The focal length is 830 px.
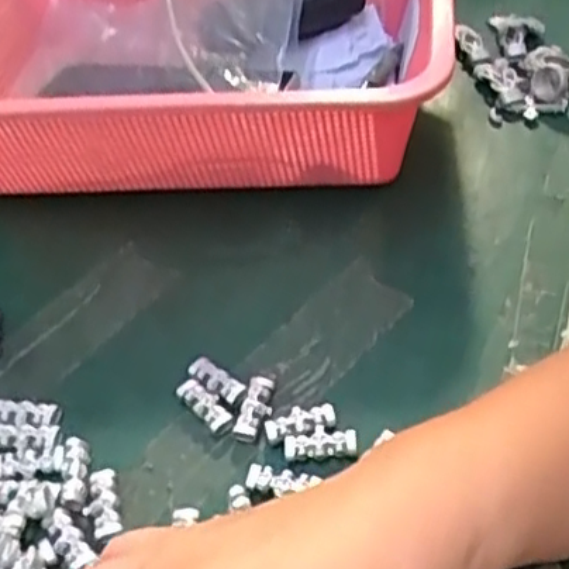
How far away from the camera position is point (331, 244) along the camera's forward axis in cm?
43.9

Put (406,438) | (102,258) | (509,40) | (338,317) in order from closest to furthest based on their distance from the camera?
(406,438), (338,317), (102,258), (509,40)

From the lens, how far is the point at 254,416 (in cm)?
36.2

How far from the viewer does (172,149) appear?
44.1 cm

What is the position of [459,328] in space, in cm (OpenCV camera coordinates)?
(8.5, 2.1, 39.6)

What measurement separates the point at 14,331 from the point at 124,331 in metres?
0.06

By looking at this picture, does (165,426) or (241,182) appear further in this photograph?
(241,182)

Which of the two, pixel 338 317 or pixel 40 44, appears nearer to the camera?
pixel 338 317

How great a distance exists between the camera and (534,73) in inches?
19.80

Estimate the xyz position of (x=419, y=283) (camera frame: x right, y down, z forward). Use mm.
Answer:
(68, 0, 413)

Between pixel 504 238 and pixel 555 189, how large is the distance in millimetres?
49

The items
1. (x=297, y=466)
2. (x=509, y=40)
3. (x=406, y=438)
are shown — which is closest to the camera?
(x=406, y=438)

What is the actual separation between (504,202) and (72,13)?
1.033 feet

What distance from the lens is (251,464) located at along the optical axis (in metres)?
0.35

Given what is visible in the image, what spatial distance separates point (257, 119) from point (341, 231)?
0.08 m

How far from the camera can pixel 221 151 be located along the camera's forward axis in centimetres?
43.9

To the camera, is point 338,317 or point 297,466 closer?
point 297,466

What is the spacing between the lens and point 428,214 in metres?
0.45

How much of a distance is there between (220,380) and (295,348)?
0.04 m

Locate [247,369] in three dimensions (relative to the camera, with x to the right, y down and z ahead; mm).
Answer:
(-17, 39, 389)

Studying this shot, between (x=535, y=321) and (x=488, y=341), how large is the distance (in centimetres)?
2.5

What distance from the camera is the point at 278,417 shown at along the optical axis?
36.0cm

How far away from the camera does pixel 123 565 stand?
26.0cm
